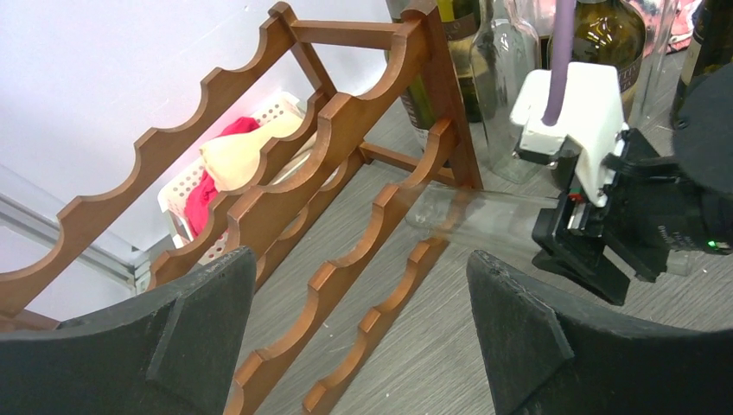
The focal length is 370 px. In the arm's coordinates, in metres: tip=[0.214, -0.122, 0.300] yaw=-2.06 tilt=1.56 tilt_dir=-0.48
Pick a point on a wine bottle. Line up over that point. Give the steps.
Wine bottle: pixel (710, 43)
Going straight down, the gripper lands at: (478, 405)
Offset right in the image ≈ 0.285 m
Offset up in the image ≈ 0.263 m
Image right, in the arm's axes = (cos(yaw), sin(yaw)) = (cos(-2.06), sin(-2.06)) = (-0.470, -0.883)
Image up, in the arm's axes = (-sin(yaw), cos(yaw)) = (0.883, -0.470)
Move = offset right × image right + offset up × image up = 0.285 × (-0.470, -0.883) + 0.263 × (0.883, -0.470) = (0.098, -0.375) m
Target = tip + move = (0.214, -0.122) + (0.098, -0.375) = (0.312, -0.497) m
Length of the move = √(0.098² + (-0.375)²) = 0.388 m
Lined up before the move (within 0.02 m)? 0.388 ≥ 0.02, so no
